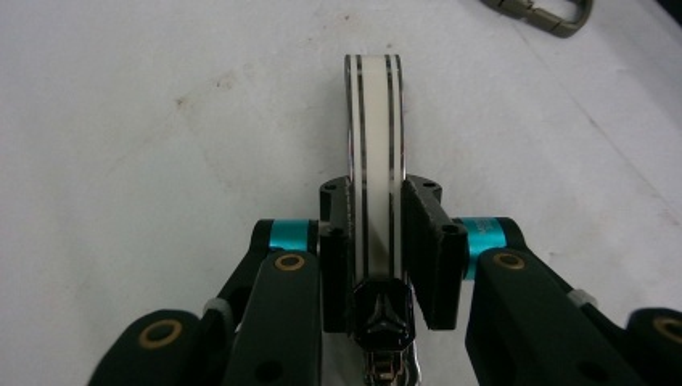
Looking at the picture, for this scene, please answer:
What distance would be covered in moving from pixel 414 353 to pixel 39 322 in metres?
0.111

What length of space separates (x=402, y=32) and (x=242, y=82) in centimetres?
6.3

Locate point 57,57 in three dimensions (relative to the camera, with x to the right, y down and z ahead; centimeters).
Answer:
(-10.6, -5.1, 13.0)

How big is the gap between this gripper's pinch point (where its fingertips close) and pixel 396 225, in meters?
0.027

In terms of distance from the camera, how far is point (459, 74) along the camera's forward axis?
0.127 meters

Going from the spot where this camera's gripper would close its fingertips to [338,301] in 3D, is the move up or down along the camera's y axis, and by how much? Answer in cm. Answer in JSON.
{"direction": "down", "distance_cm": 1.7}

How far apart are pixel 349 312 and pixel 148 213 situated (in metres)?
0.076

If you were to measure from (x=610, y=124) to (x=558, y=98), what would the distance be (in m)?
0.019

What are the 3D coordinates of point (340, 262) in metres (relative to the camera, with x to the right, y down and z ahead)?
(0.000, 0.015, 0.073)

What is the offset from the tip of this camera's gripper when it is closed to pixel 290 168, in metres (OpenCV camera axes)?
(-0.026, -0.015, 0.006)

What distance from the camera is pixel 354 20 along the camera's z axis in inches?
5.26

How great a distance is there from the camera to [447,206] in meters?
0.115

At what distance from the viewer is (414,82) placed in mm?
126

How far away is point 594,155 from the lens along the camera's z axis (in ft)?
0.391

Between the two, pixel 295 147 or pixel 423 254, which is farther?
pixel 295 147

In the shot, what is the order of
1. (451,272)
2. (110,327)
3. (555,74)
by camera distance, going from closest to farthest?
(451,272) < (110,327) < (555,74)

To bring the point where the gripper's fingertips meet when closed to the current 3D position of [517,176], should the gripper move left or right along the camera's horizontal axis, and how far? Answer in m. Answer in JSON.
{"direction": "right", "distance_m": 0.051}

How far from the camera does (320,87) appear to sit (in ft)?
0.414

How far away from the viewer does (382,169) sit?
87 mm

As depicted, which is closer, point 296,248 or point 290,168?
point 296,248

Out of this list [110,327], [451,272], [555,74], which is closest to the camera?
[451,272]

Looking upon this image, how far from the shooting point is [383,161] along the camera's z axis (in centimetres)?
8.7

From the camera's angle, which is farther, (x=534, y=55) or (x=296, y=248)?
(x=534, y=55)

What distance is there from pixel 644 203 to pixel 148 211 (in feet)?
0.537

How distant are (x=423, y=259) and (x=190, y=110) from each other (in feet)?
0.318

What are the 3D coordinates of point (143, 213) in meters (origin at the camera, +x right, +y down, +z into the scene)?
(-0.065, 0.007, 0.114)

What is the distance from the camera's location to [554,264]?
11.0 cm
